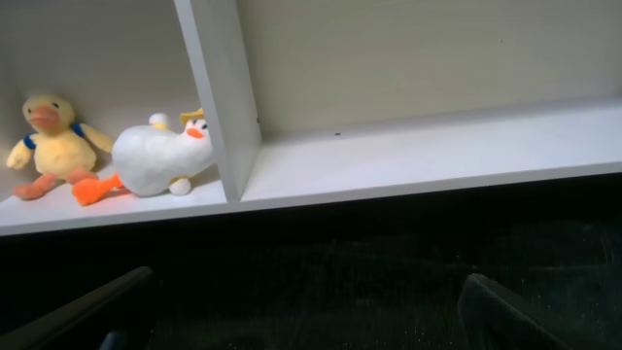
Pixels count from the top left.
Q: What sign is the white duck at x=160, y=157's horizontal offset from centre if rightward counts as positive, negative or positive?
A: negative
Q: Drawing a vertical line through the yellow duck at x=59, y=146, how many of the white duck at x=160, y=157 and the yellow duck at x=59, y=146 lie strictly to its right in the picture: none or one?
A: one
Q: Where should a robot be, right or left of the yellow duck at x=59, y=146, to pull it away from the side edge of the picture it's nearest?
A: right
